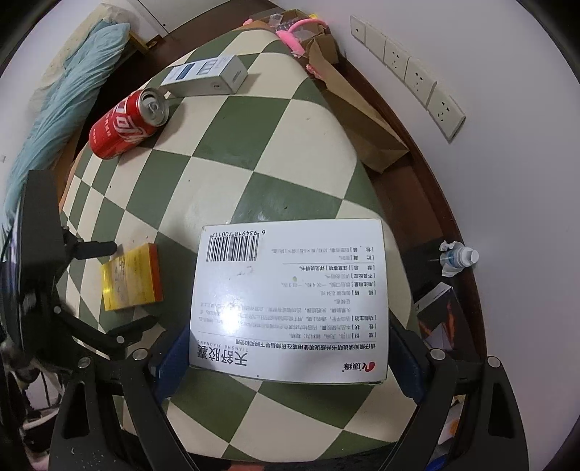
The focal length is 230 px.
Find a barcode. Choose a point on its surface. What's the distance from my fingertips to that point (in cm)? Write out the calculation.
Where the fingertips would meet: at (290, 307), depth ~ 12.9 cm
Barcode: at (232, 248), depth ~ 9.7 cm
Ahead = object depth - fingertip depth = 9.7 - 12.9 = -3.2 cm
Right of the fingertips ~ -2.6 cm
Down from the fingertips ~ -3.5 cm
Straight-line distance = sqrt(ahead**2 + right**2 + down**2) = sqrt((-3.2)**2 + (-2.6)**2 + (-3.5)**2) = 5.4 cm
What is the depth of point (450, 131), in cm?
31.8
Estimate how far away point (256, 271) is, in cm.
9.2
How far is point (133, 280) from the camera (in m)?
0.174
